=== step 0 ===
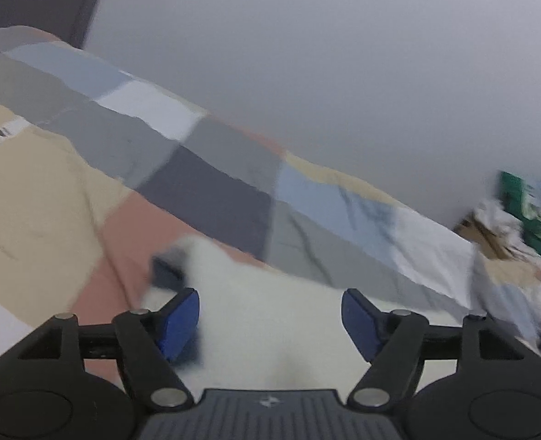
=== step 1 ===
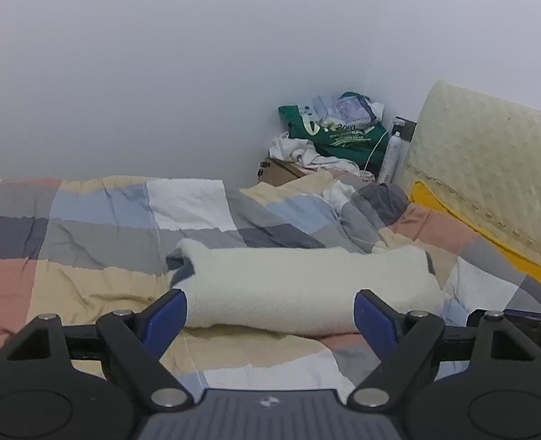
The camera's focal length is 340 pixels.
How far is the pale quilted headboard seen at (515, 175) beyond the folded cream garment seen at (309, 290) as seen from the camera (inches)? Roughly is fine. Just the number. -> 9
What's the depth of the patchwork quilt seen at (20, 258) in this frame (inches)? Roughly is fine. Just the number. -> 19
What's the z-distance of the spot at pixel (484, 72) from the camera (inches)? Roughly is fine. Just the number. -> 40
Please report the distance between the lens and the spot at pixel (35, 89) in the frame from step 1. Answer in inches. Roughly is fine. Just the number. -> 40
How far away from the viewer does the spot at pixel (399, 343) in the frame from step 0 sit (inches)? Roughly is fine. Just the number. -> 3
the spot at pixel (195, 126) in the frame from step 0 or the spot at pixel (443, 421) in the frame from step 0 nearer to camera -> spot at pixel (443, 421) in the frame from step 0
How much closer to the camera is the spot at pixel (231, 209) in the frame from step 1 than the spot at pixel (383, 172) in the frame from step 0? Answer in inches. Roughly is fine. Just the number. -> 15
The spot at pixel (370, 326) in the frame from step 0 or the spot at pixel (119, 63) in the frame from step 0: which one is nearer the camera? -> spot at pixel (370, 326) in the frame from step 0
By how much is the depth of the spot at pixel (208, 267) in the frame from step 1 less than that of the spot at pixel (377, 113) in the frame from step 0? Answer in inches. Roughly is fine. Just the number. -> 23
